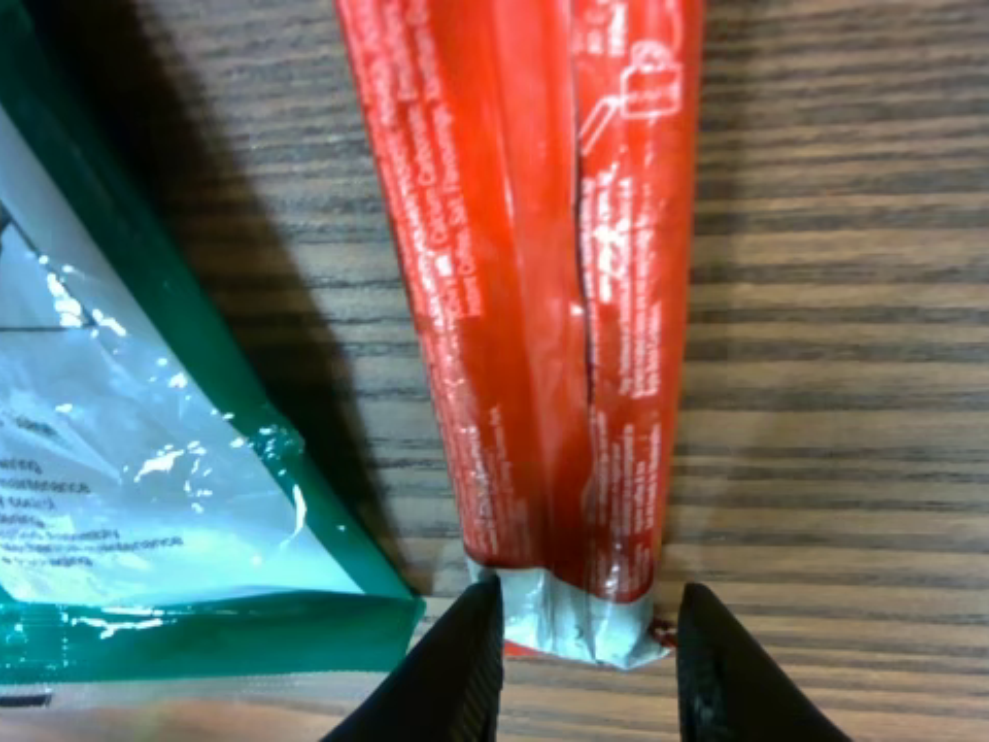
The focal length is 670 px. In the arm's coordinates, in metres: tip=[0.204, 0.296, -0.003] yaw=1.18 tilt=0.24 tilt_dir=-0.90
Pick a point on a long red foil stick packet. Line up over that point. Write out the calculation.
Long red foil stick packet: pixel (528, 93)
Where the gripper would land: (589, 600)
Error right in the image ~ -0.005 m
Error up in the image ~ 0.069 m
Image right, in the arm's axes = (cos(yaw), sin(yaw)) = (cos(1.18), sin(1.18)) = (0.381, 0.925)
Image up, in the arm's axes = (-sin(yaw), cos(yaw)) = (-0.925, 0.381)
Move = error right * image right + error up * image up = -0.005 * (0.381, 0.925) + 0.069 * (-0.925, 0.381) = (-0.066, 0.022) m
New position = tip + move = (0.204, 0.296) + (-0.066, 0.022) = (0.138, 0.318) m
Distance to move = sqrt((-0.066)**2 + 0.022**2) = 0.070 m
Lined up to begin with (within 0.02 m)? 0.070 >= 0.02, so no
